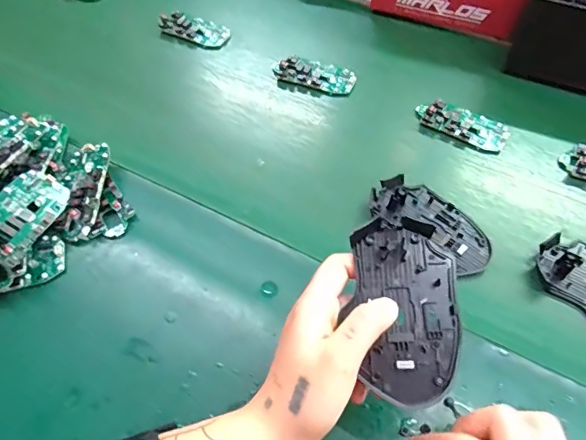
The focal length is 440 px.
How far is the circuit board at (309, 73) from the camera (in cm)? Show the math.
Edges: (273, 65), (354, 86)
Actual size ≈ 10.0 cm
Size in pixels = sqrt((354 - 273)^2 + (86 - 65)^2) = 84 px
Distance from the camera = focal length * actual size / size in pixels = 440 * 10.0 / 84 = 52.4 cm
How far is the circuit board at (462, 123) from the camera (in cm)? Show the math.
Edges: (416, 107), (505, 143)
Actual size ≈ 10.5 cm
Size in pixels = sqrt((505 - 416)^2 + (143 - 107)^2) = 96 px
Distance from the camera = focal length * actual size / size in pixels = 440 * 10.5 / 96 = 48.1 cm
